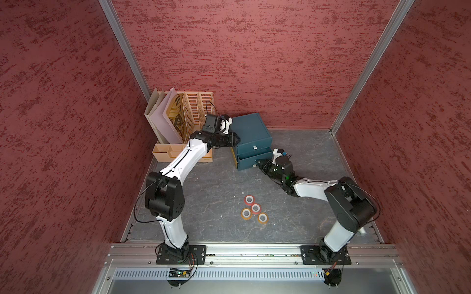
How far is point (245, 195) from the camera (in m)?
0.923
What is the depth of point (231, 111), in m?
1.159
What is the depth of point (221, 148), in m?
1.124
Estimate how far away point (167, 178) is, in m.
0.493
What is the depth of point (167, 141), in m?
1.016
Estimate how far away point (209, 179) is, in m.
0.994
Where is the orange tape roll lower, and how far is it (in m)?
(262, 218), 0.859 m
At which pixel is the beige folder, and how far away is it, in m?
(156, 98), 0.979 m
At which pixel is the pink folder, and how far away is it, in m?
(157, 116), 0.912 m
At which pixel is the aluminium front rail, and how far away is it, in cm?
(230, 256), 76.7 cm
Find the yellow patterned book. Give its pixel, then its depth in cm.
(177, 112), 102.9 cm
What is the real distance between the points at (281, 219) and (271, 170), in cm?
25.0
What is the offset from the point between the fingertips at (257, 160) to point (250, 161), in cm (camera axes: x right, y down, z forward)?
-3.6, 0.3, -2.1
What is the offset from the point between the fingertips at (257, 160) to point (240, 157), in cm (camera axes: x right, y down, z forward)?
-9.0, -1.8, -1.8
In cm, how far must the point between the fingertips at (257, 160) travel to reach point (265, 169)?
10.6
